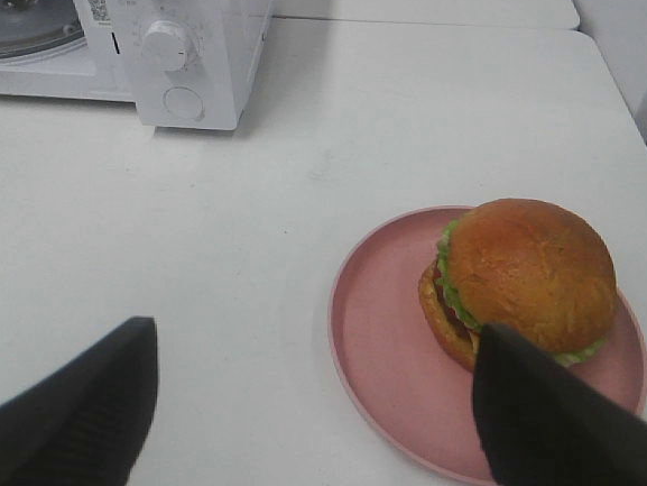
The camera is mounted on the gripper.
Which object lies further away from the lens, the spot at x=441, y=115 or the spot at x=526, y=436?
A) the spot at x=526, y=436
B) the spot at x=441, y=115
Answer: B
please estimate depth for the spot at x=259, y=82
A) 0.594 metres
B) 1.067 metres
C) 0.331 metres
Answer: A
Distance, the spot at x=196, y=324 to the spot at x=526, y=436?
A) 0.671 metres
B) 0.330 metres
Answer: B
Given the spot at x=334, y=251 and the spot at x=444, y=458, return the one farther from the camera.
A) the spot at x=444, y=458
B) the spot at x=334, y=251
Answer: B
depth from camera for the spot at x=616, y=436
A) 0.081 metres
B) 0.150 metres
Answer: A
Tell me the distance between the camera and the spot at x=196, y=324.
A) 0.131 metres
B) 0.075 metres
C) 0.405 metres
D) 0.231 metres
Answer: C
